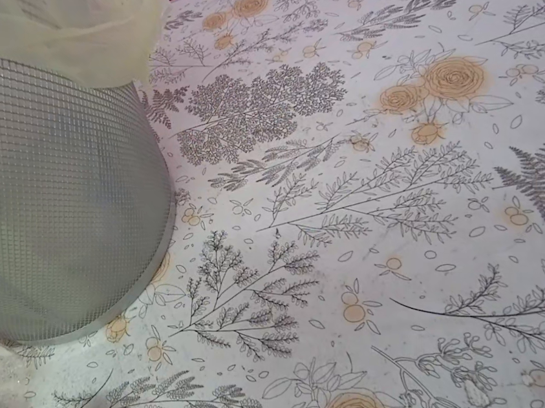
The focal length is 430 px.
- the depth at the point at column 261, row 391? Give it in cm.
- 29.2 cm
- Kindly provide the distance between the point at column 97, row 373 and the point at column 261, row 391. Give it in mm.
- 124 mm
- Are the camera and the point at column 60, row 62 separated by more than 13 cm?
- yes
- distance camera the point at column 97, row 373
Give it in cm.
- 30.6 cm
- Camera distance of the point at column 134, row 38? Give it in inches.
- 9.2 in
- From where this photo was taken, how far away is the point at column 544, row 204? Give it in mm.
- 343 mm
